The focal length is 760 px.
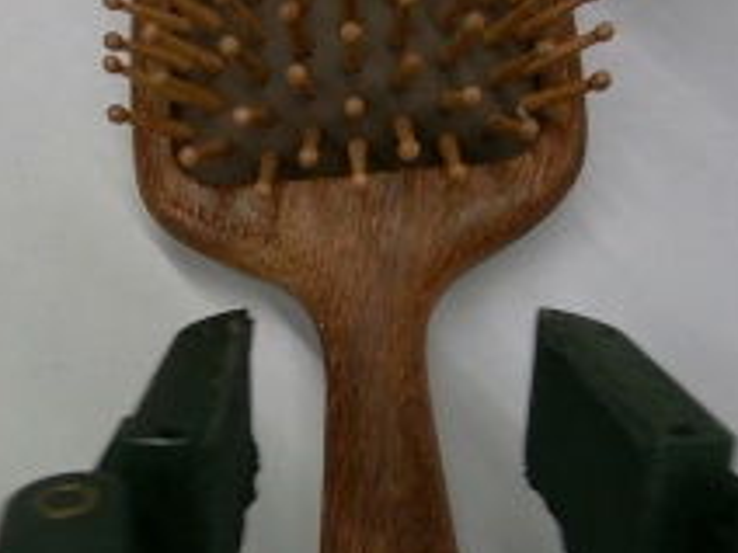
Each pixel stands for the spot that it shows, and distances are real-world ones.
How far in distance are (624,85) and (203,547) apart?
0.13 meters

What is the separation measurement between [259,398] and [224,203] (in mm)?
37

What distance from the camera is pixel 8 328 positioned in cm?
14.4

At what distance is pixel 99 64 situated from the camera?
6.36 inches

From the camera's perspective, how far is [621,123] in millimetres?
156

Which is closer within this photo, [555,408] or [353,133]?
[555,408]

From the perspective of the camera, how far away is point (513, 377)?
14.1cm

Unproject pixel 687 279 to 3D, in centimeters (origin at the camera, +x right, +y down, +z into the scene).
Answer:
(6.0, 0.1, 14.6)

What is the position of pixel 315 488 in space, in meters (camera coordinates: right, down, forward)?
(-0.010, 0.039, 0.135)

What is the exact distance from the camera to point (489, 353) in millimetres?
142

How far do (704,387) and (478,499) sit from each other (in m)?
0.05

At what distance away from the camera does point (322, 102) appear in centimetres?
14.1

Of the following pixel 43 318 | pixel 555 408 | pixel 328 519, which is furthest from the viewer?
pixel 43 318

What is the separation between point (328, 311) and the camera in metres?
0.13

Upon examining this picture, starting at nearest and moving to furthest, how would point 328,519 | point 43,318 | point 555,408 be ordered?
point 555,408, point 328,519, point 43,318

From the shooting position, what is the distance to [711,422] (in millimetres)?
73

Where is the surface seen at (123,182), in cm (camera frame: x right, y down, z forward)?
(-5.0, -1.9, 15.3)

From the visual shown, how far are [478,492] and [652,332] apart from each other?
0.04 m

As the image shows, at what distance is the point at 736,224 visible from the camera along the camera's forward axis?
14.9cm

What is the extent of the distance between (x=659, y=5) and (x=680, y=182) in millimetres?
40

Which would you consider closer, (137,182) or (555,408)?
(555,408)
